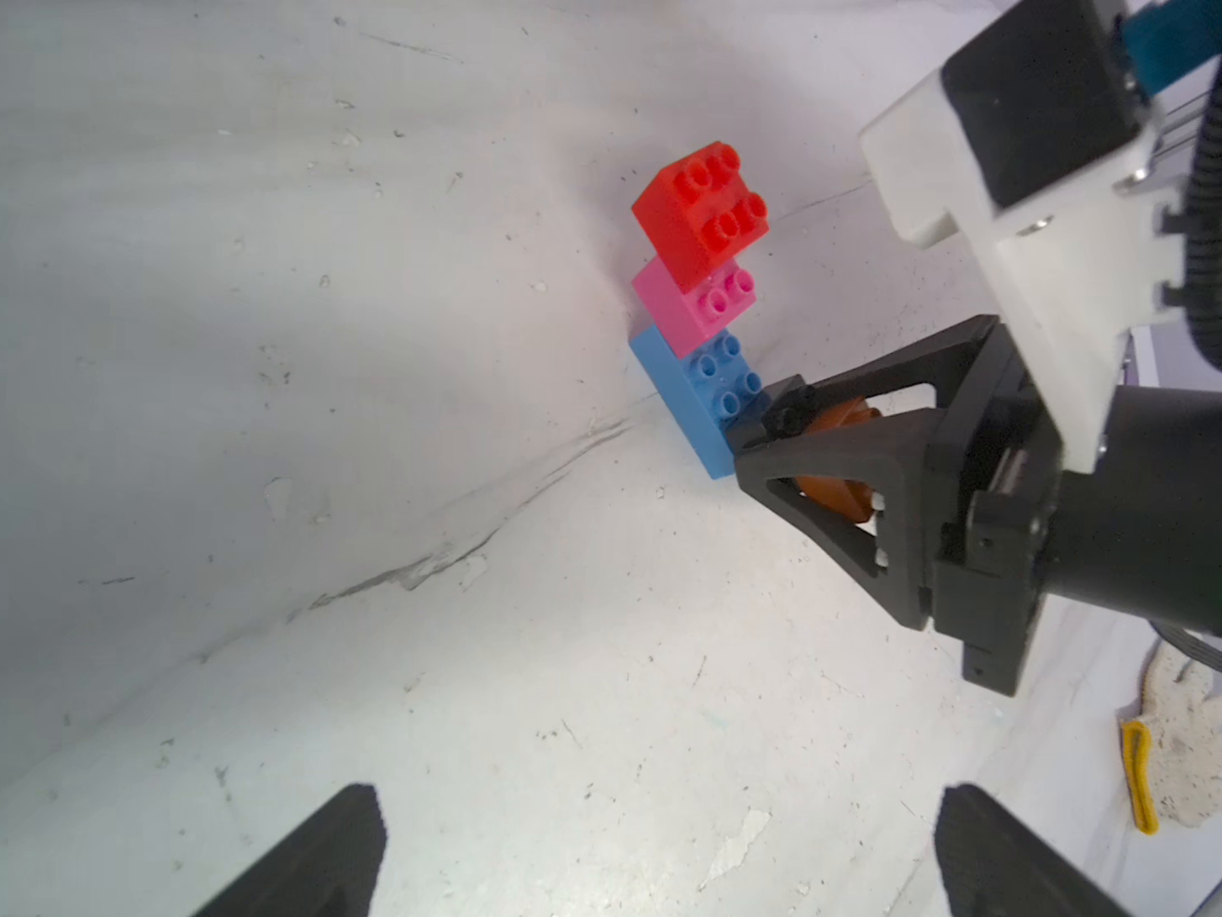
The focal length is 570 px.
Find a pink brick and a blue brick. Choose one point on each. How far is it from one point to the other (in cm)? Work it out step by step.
Pink brick: pixel (689, 317), depth ≈ 20.3 cm
Blue brick: pixel (706, 387), depth ≈ 22.0 cm
Difference in the image plane ≈ 2.2 cm
Depth difference = 22.0 - 20.3 = 1.7 cm
Total distance = √(difference in the image plane² + depth difference²) = √(2.2² + 1.7²) = 2.8 cm
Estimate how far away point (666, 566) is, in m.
0.218
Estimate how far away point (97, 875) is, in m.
0.125
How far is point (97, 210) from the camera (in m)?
0.141
